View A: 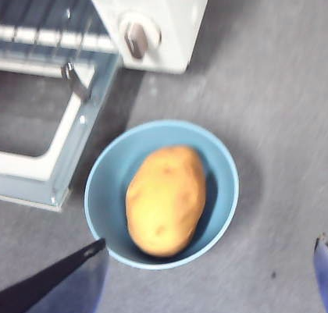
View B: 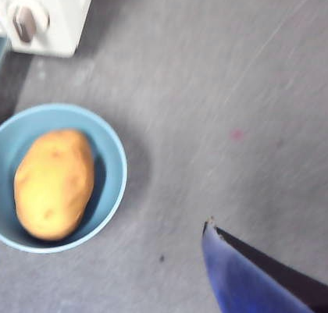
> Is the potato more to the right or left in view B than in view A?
left
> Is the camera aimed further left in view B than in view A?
no
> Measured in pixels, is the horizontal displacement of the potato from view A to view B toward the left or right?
left
